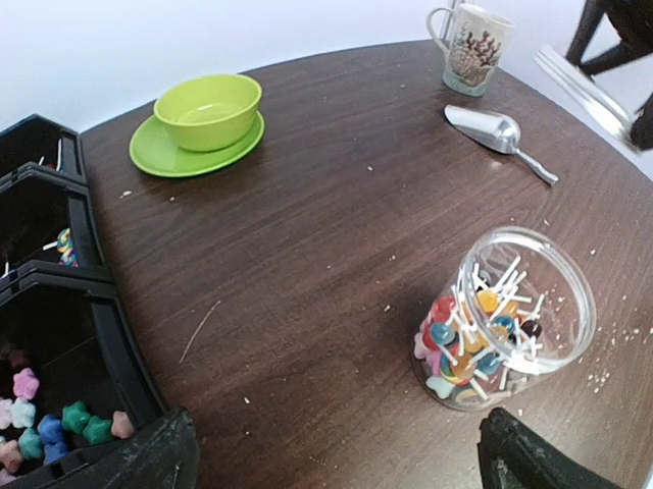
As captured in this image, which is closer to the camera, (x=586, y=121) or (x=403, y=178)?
(x=403, y=178)

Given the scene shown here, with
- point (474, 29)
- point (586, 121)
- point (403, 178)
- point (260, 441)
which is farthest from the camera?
point (586, 121)

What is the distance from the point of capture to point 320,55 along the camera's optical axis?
1.729ft

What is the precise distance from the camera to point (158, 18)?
13.64 inches

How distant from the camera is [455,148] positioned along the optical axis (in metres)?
0.391

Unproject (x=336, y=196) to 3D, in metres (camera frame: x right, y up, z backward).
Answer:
(0.001, 0.055, -0.319)

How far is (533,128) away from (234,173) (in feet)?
1.493

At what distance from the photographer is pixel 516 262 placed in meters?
0.199

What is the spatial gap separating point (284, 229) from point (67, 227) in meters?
0.212

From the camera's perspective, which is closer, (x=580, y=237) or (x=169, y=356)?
(x=169, y=356)

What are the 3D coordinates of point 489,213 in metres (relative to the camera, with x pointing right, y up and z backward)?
(0.159, 0.043, -0.329)

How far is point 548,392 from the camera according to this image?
22.0 cm

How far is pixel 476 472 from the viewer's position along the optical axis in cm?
18.5

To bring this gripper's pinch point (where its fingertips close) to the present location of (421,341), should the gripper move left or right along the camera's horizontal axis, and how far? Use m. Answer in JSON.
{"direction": "right", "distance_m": 0.057}

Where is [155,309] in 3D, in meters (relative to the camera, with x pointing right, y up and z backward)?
(-0.135, -0.041, -0.233)

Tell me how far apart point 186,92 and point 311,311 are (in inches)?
11.28

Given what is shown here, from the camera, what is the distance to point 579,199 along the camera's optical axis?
1.214ft

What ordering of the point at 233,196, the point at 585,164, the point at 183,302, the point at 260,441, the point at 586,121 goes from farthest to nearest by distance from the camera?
1. the point at 586,121
2. the point at 585,164
3. the point at 233,196
4. the point at 183,302
5. the point at 260,441

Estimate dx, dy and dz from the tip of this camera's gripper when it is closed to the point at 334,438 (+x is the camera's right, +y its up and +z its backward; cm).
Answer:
(-0.2, -6.3, -10.3)

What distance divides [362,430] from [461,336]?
8.8cm

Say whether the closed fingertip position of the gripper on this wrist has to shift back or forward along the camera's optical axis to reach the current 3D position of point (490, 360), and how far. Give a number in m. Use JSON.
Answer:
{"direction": "forward", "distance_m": 0.066}

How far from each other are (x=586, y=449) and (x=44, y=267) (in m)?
0.407

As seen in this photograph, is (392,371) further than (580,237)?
No

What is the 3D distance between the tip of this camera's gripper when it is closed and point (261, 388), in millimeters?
132

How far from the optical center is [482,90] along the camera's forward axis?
0.486 m

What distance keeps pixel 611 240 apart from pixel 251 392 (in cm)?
43.2

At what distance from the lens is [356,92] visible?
44.9cm
